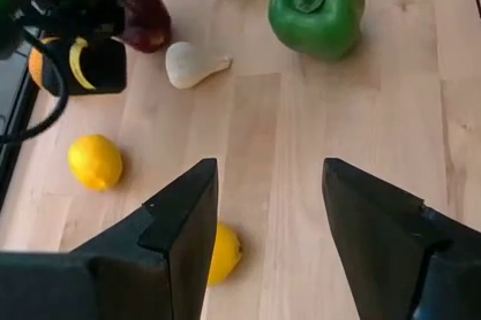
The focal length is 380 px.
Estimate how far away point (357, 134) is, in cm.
32.2
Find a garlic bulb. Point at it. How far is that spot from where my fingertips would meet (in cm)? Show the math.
Where the fingertips would meet: at (272, 182), depth ~ 11.0 cm
Garlic bulb: at (194, 61), depth ~ 37.9 cm
Forward = object depth - fingertip depth = 37.9 - 11.0 = 26.9 cm
Right of the fingertips ~ -5.4 cm
Down from the fingertips ~ -7.5 cm
Total distance = sqrt(forward**2 + right**2 + down**2) = sqrt(26.9**2 + (-5.4)**2 + (-7.5)**2) = 28.4 cm
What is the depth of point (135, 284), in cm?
4.7
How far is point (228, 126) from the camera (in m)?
0.376
